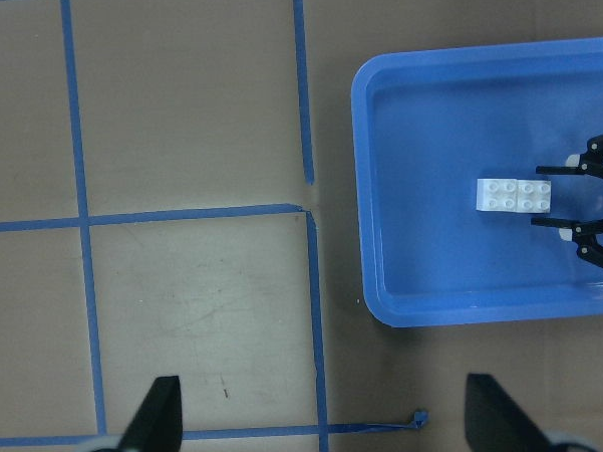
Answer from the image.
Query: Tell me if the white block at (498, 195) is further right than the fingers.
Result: Yes.
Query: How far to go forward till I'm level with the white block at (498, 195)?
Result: 30.9cm more.
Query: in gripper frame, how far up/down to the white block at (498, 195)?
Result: Move 4.0cm up.
